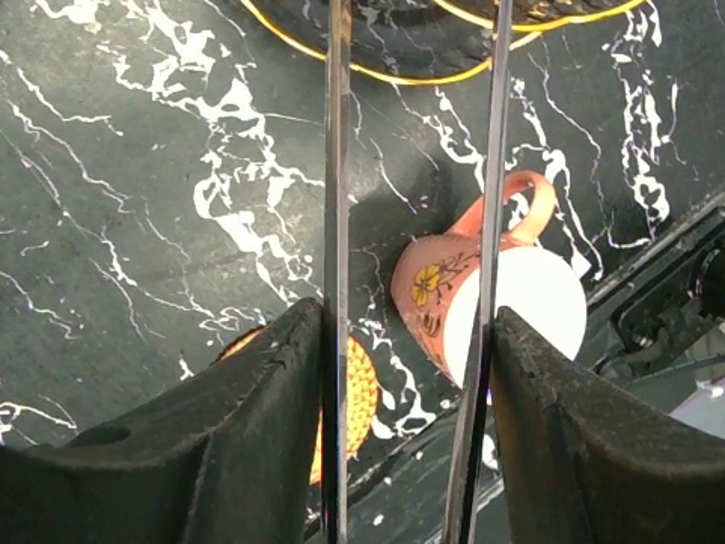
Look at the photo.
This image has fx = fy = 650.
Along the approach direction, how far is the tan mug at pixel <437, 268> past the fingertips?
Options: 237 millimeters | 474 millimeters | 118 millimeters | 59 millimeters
118 millimeters

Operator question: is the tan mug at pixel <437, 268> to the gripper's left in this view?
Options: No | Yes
No

